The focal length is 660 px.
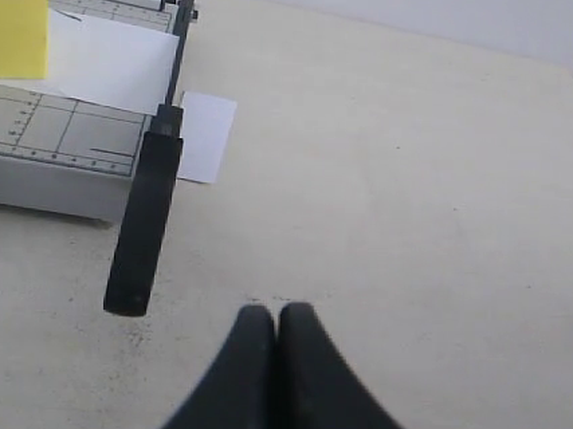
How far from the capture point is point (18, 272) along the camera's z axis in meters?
0.33

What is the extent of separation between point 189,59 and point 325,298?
0.25 metres

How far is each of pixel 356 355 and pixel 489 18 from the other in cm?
44.5

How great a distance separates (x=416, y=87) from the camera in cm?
57.7

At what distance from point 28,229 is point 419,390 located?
0.22 meters

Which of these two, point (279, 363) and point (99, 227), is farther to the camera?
point (99, 227)

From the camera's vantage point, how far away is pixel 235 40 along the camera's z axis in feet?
1.85

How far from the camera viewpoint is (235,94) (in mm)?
501

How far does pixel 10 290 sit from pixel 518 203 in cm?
34.3

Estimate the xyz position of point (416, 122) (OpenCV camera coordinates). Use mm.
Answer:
(106, -75, 534)

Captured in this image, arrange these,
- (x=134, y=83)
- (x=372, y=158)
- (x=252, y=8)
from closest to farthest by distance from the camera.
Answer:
(x=134, y=83)
(x=372, y=158)
(x=252, y=8)

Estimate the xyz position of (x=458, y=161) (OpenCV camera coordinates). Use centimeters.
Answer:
(13.1, -4.1, 50.3)

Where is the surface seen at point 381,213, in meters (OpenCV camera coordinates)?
(0.062, -0.001, 0.435)

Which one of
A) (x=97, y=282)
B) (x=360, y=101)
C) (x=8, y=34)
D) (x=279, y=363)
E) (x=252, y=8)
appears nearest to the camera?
(x=279, y=363)

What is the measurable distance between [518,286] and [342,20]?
0.35m

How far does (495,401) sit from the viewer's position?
13.49 inches

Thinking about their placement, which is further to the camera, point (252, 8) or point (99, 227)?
point (252, 8)

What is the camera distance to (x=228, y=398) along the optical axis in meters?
0.09

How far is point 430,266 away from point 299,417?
33.6 centimetres

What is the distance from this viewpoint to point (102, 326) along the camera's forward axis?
32.0 cm

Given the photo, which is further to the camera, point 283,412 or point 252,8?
point 252,8

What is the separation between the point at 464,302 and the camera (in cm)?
39.2

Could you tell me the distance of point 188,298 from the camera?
1.131ft
